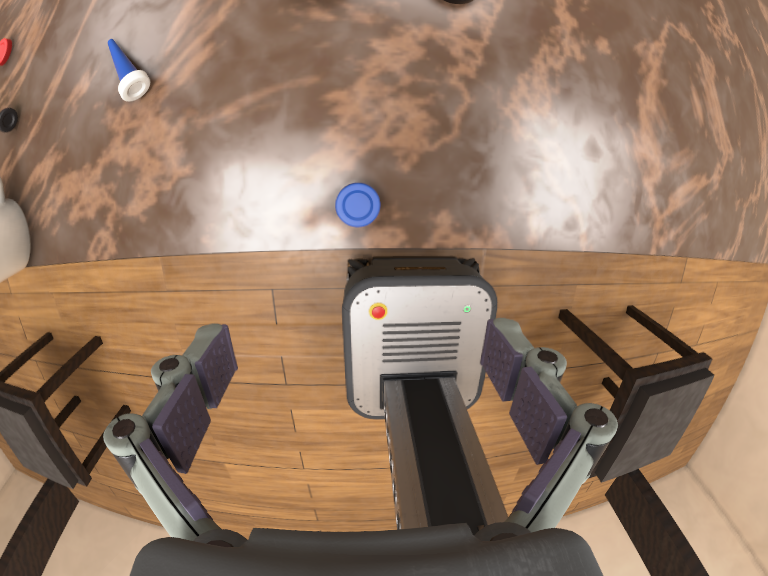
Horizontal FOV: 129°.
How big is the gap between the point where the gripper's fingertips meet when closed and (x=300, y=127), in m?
0.172

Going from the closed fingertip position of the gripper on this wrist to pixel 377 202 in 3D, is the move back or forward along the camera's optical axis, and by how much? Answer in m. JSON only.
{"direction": "forward", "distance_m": 0.101}

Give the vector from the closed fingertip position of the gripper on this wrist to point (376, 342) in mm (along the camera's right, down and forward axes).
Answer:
(-9, 119, 748)

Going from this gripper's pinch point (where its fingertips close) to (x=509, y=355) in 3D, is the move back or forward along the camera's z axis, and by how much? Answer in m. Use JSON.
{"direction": "back", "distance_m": 0.024}

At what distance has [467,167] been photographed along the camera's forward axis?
24.3 cm

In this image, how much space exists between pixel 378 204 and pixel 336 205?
0.099 feet

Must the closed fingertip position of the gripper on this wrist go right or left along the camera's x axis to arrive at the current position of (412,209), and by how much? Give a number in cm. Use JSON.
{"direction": "right", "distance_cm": 3.2}

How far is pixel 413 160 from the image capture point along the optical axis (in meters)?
0.239

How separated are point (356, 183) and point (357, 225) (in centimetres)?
3.1

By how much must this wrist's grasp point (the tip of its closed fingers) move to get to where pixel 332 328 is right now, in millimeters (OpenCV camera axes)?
(-164, 114, 1002)

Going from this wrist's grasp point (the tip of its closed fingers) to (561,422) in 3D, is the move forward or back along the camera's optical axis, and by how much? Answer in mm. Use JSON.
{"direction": "back", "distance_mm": 55}

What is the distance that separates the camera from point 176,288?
1043 millimetres

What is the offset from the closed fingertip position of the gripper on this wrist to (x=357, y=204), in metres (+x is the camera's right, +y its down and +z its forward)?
(-0.008, -0.084, 0.102)

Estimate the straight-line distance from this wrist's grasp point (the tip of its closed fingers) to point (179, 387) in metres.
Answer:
0.072

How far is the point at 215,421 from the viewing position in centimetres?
127.7

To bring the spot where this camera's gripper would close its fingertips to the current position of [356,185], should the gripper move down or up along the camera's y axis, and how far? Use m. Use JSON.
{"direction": "up", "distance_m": 0.096}

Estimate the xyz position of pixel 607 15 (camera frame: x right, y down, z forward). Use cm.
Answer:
(20.3, -24.8, 19.0)

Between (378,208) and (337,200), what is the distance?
0.098ft

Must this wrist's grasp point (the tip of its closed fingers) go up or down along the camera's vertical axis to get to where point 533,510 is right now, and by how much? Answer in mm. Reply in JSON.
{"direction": "down", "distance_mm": 27}

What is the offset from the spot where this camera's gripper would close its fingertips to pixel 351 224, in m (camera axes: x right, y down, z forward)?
(-0.013, -0.069, 0.105)
